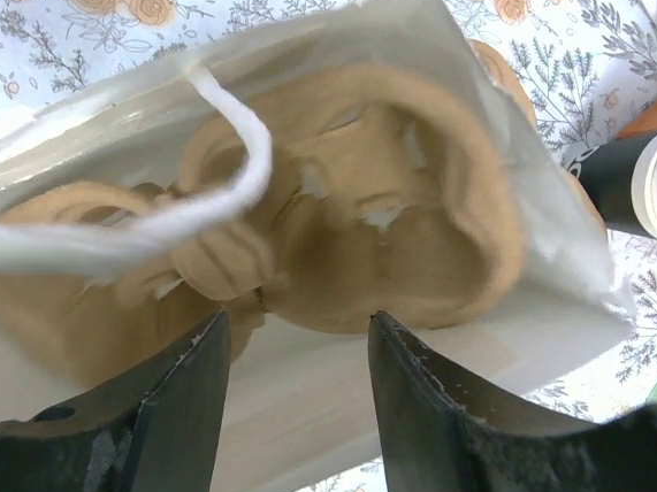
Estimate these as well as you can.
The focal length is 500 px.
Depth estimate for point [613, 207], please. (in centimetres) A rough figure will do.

37 cm

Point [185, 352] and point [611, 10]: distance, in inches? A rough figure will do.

19 in

